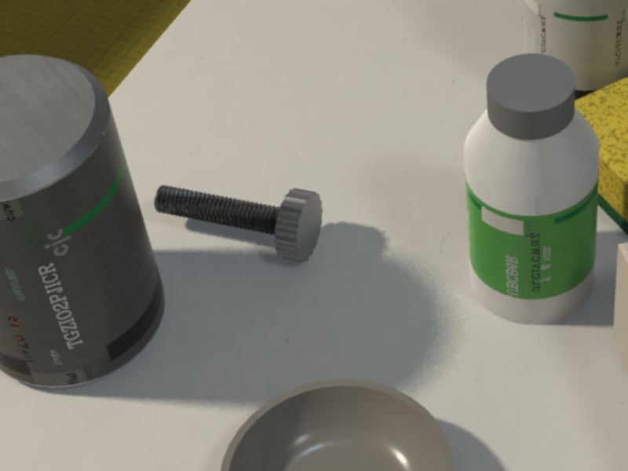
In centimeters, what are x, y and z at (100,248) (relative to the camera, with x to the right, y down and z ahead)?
(-7.6, 0.5, 51.3)

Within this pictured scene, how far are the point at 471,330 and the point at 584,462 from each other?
7.2 cm

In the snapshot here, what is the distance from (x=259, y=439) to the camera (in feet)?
1.685

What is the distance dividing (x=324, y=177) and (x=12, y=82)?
0.157 metres

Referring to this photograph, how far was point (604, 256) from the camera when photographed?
1.873 ft

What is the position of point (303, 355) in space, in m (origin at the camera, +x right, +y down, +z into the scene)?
(-0.004, 0.046, 0.554)

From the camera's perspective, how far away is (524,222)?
51.1 centimetres

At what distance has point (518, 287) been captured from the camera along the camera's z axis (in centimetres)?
53.8

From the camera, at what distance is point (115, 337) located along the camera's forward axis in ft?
1.785

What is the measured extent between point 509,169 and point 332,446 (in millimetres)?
117

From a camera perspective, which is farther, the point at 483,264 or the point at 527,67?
the point at 483,264

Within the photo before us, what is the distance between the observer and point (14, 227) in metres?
0.488

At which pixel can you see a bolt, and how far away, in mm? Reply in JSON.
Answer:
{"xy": [281, 222], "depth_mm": 570}

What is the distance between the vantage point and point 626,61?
59.5 centimetres

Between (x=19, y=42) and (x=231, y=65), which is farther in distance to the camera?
(x=19, y=42)

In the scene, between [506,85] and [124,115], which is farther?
[124,115]

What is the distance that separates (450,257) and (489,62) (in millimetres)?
119

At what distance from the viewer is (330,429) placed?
52.1 centimetres
